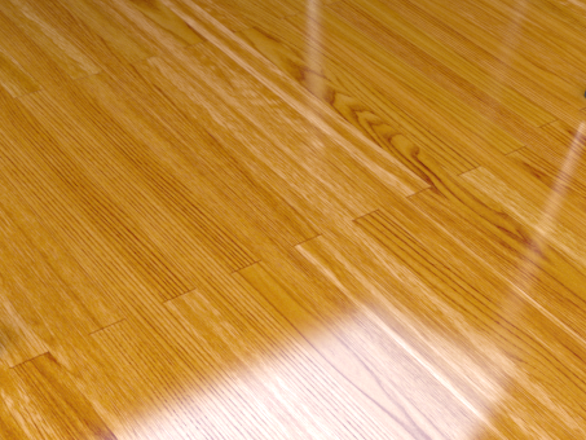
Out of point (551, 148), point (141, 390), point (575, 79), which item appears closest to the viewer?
point (141, 390)

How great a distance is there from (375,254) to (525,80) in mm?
280

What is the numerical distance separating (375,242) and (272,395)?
0.16 metres

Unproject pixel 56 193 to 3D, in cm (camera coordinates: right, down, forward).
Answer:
(-16, -2, 77)

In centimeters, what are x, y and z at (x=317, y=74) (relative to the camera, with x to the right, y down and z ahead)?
(2, -12, 94)

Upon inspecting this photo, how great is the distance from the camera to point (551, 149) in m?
0.90

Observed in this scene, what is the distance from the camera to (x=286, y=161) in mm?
840

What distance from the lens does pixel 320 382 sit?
0.68m

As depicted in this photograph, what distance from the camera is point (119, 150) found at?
0.82 metres

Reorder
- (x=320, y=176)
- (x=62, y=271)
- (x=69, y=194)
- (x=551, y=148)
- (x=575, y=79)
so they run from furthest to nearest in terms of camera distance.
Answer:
1. (x=575, y=79)
2. (x=551, y=148)
3. (x=320, y=176)
4. (x=69, y=194)
5. (x=62, y=271)

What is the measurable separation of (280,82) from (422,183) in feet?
0.49

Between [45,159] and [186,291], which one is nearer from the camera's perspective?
[186,291]

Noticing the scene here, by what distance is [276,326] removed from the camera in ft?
2.33

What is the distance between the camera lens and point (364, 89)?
929 mm

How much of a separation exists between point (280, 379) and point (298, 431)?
0.12 ft

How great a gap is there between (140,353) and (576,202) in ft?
1.17

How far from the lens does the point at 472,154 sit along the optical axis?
34.7 inches

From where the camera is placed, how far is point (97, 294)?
70cm

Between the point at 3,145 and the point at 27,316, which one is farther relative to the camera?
the point at 3,145

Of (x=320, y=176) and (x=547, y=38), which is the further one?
(x=547, y=38)

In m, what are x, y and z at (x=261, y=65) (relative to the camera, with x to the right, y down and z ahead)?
(-0.03, -0.13, 0.93)

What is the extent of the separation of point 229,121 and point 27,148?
0.51 feet

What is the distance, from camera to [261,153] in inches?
33.2
